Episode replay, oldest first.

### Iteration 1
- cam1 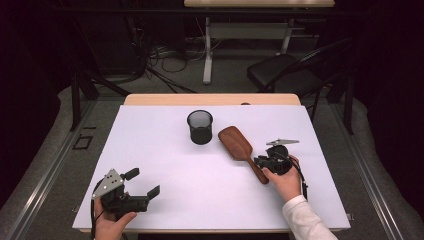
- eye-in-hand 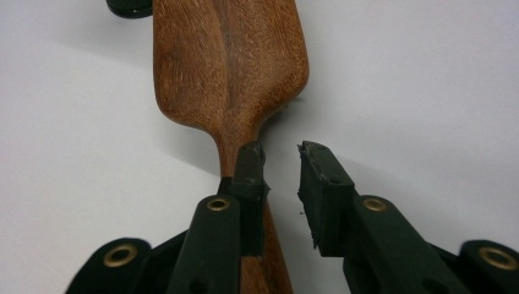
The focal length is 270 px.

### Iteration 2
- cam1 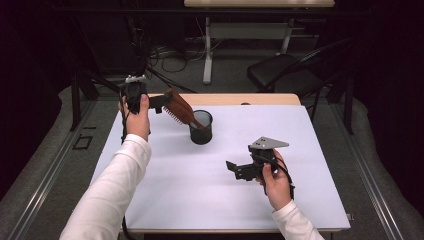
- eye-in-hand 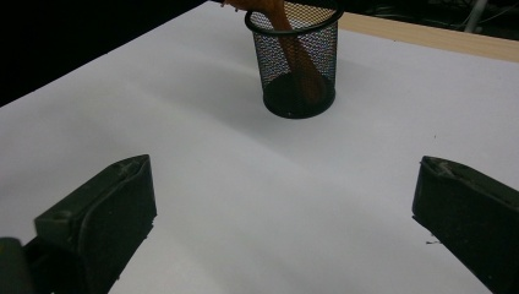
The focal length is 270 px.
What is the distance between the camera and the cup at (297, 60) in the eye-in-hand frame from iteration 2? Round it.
about 0.23 metres
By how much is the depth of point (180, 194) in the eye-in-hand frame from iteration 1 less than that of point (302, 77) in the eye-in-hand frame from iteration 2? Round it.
0.11 metres
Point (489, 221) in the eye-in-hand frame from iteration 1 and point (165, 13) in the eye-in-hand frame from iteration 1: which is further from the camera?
point (165, 13) in the eye-in-hand frame from iteration 1
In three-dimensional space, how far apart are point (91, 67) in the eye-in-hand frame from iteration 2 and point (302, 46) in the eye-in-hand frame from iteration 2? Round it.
about 0.39 metres
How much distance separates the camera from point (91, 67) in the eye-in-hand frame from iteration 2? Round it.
about 0.44 metres
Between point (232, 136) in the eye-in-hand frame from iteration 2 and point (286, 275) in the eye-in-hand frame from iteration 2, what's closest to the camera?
point (286, 275) in the eye-in-hand frame from iteration 2
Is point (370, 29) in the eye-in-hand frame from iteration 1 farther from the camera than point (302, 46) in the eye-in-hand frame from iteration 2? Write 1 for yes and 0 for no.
0
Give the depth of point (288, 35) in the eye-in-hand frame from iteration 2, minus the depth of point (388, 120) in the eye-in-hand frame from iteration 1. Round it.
0.08 metres
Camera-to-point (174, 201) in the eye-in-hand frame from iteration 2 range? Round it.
about 0.24 metres
